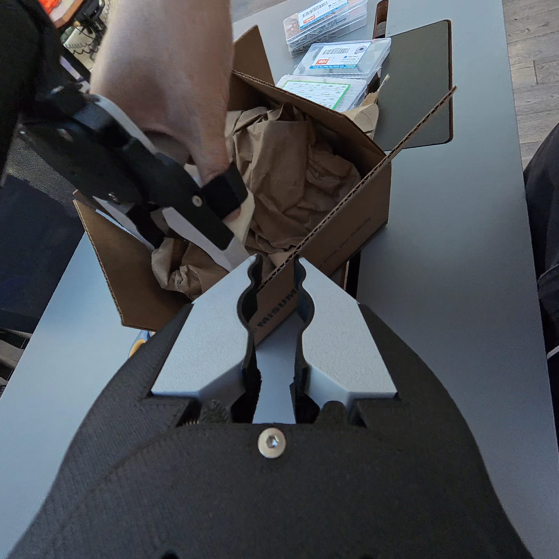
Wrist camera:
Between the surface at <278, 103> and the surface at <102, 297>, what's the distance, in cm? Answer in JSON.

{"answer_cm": 42.9}

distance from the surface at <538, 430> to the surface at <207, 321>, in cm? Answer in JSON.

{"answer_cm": 27.3}

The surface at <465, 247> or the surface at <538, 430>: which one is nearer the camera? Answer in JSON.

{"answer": "surface at <538, 430>"}

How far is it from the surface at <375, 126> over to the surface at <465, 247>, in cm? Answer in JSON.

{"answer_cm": 20.0}

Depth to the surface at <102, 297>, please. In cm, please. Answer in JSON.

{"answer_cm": 42.7}

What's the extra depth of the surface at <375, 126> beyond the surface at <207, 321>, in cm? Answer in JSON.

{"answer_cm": 23.5}

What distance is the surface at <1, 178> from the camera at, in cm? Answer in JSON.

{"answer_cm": 9.0}

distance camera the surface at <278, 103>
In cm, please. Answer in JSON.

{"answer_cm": 22.9}

